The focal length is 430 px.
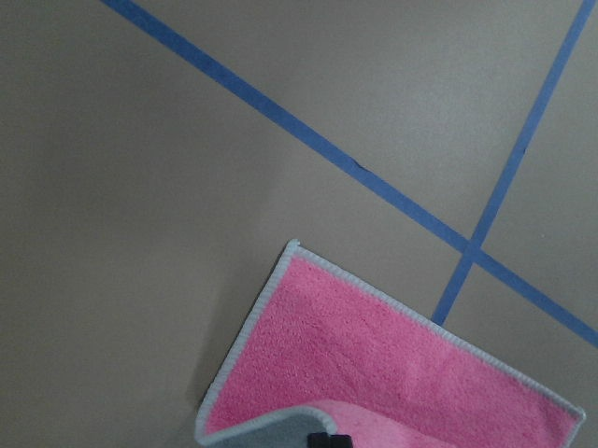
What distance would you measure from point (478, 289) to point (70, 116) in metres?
0.27

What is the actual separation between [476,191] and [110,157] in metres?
0.23

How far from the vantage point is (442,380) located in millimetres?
282

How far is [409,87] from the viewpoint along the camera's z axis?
0.928ft

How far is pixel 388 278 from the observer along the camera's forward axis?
0.905 feet

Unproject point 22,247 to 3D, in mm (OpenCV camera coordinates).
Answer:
(-141, 11, 220)

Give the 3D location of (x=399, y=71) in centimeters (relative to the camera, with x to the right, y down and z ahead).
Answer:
(6.5, -10.0, 28.1)

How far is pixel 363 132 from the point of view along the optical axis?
10.76 inches

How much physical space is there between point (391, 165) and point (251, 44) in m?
0.11

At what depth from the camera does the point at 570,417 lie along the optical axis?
1.022 ft

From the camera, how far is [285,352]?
0.26 m

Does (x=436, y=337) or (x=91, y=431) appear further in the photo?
(x=436, y=337)

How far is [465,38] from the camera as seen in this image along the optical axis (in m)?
0.30

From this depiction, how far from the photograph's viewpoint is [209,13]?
0.25 meters

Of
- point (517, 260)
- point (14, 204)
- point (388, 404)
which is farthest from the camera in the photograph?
point (517, 260)

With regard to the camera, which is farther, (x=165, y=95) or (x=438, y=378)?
(x=438, y=378)

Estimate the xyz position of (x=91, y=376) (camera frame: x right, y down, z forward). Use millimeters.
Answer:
(-109, 79, 227)

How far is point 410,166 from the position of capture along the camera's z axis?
28.2 centimetres

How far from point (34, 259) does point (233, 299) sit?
0.10 meters

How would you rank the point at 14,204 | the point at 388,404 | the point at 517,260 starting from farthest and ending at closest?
1. the point at 517,260
2. the point at 388,404
3. the point at 14,204

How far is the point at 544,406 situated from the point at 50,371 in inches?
12.43

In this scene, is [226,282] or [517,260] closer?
[226,282]
